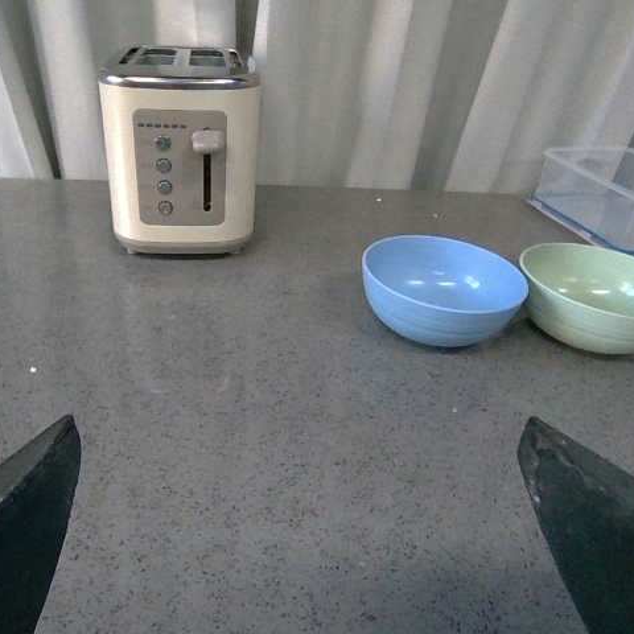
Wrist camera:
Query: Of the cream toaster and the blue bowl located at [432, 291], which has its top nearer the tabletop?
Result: blue bowl
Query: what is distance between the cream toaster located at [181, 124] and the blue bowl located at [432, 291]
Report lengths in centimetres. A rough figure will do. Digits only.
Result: 28
